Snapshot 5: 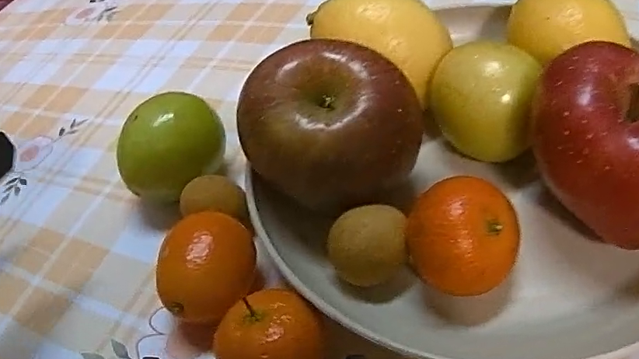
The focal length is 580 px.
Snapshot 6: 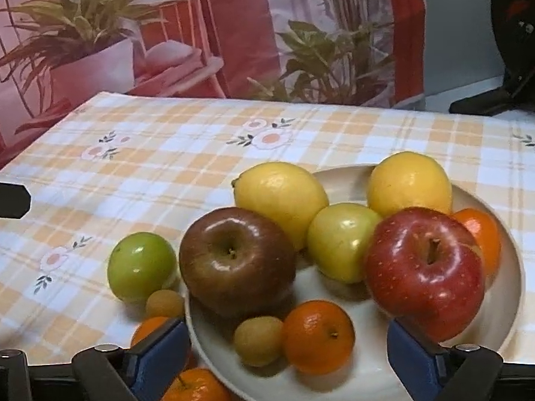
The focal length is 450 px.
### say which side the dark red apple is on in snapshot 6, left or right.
right

